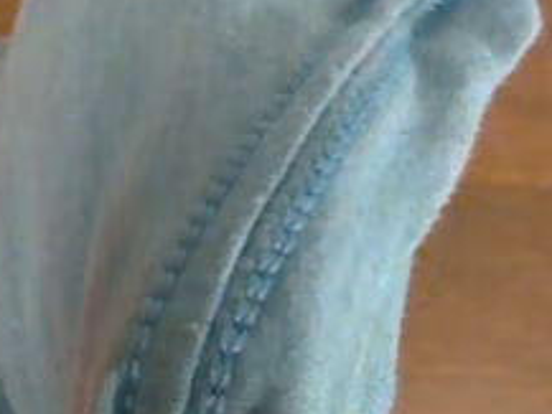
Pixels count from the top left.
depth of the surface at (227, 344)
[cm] 7.9 centimetres
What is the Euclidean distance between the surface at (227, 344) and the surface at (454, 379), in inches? 12.2 inches
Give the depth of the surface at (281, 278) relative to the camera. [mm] 82 millimetres
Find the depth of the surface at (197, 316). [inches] 3.1 inches
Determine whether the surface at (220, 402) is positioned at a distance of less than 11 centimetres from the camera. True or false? true
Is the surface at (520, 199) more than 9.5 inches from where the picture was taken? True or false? true
